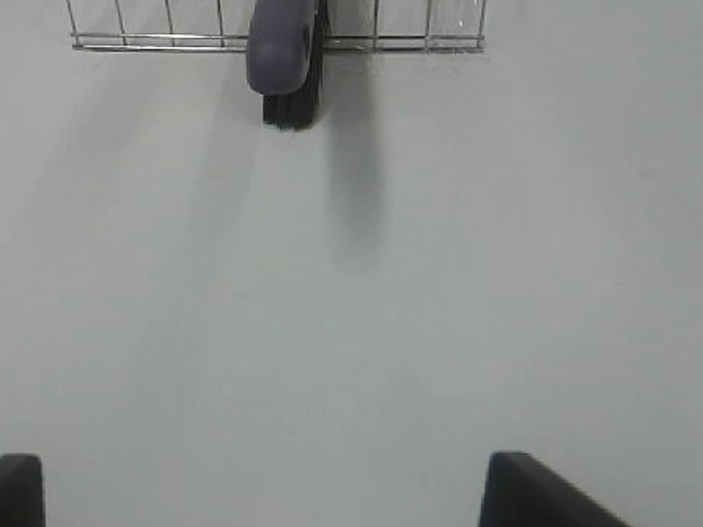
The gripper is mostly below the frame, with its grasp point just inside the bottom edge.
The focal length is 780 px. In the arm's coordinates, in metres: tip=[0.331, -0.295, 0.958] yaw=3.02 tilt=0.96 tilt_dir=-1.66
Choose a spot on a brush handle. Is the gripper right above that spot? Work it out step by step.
Brush handle: at (279, 49)
Going straight down, the gripper lands: below the image
Offset right in the image ≈ 0.008 m
Offset up in the image ≈ 0.243 m
Image right, in the arm's axes = (cos(yaw), sin(yaw)) = (cos(3.02), sin(3.02)) = (-0.993, 0.121)
Image up, in the arm's axes = (-sin(yaw), cos(yaw)) = (-0.121, -0.993)
Move = offset right × image right + offset up × image up = 0.008 × (-0.993, 0.121) + 0.243 × (-0.121, -0.993) = (-0.037, -0.240) m
Target = tip + move = (0.331, -0.295) + (-0.037, -0.240) = (0.294, -0.535) m
Distance to move = √((-0.037)² + (-0.240)²) = 0.243 m
Lined up (within 0.02 m)? 0.243 ≥ 0.02, so no
